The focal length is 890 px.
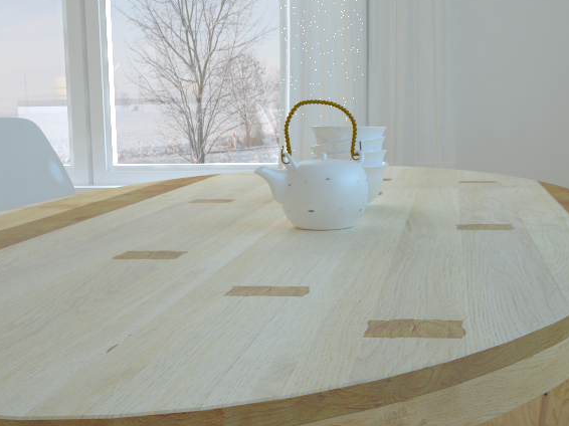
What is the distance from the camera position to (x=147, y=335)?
0.84 metres

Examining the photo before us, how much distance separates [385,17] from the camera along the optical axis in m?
3.80

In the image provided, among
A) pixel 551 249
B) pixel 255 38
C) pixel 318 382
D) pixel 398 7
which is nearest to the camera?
pixel 318 382

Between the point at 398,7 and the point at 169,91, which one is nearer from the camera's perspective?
the point at 398,7

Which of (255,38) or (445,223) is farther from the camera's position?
(255,38)

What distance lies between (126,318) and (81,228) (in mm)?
676

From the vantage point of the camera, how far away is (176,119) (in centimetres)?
421

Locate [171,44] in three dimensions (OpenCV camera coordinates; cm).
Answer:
(-52, -78, 416)

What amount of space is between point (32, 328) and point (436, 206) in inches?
39.2

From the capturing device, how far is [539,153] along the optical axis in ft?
12.5

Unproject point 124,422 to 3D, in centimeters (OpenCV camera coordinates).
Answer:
(-11, 14, 63)

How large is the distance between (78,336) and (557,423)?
198cm

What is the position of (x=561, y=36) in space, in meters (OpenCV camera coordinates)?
(1.19, -0.76, 3.74)

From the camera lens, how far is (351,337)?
0.80 metres

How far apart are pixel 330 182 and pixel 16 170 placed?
1438 mm

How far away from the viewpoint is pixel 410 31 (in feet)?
12.4

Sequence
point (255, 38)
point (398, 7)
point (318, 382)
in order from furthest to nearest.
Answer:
1. point (255, 38)
2. point (398, 7)
3. point (318, 382)

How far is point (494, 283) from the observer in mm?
1001

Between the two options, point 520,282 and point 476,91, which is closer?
point 520,282

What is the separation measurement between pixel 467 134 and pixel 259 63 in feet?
3.30

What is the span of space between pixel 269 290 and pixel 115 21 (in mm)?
3426

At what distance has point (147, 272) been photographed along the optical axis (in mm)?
1135

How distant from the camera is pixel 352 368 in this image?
710 mm
